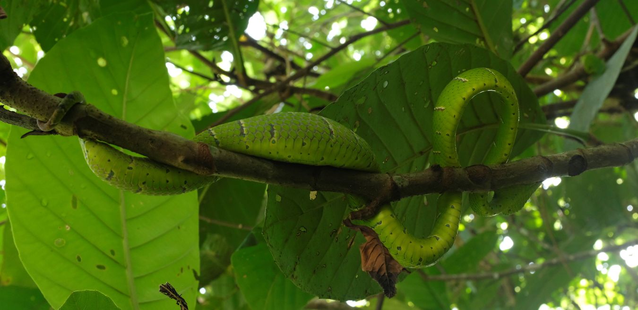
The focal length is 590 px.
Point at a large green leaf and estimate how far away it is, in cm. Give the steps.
Pixel: (397, 152)
Endpoints: (284, 272), (486, 51)
Apparent size = √((486 - 284)² + (272 - 51)²) = 299 px
Physical size ≈ 19.0 cm
Depth = focal length × physical size / apparent size = 590 × 19.0 / 299 = 37.5 cm
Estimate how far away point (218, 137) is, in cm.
29.0
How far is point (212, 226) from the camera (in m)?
0.56
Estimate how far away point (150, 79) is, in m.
0.39
